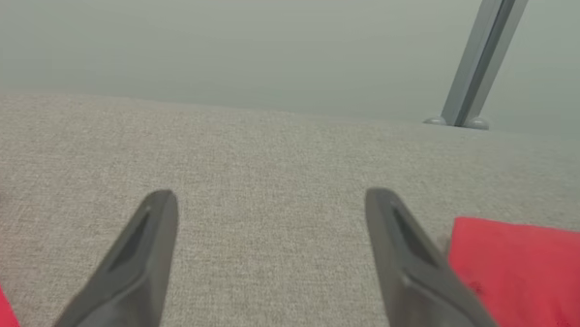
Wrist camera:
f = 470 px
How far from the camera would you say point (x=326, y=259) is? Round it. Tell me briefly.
Somewhere near 9 in.
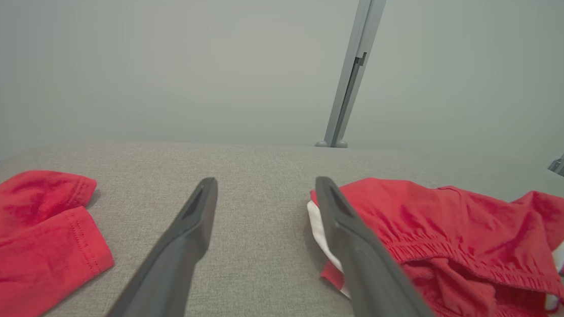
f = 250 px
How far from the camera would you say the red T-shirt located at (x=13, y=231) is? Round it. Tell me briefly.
Somewhere near 7 in.
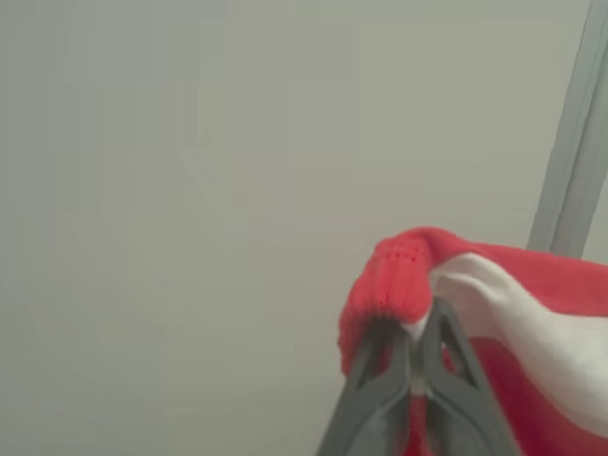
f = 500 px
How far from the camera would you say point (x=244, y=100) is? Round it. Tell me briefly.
Somewhere near 15 in.
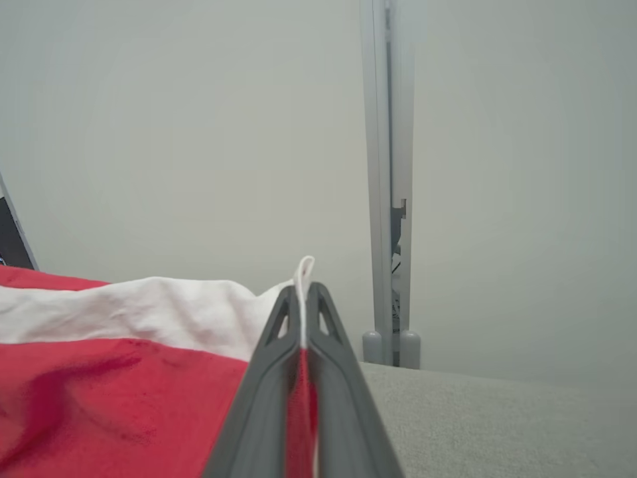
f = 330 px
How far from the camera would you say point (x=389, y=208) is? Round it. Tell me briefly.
Somewhere near 23 in.
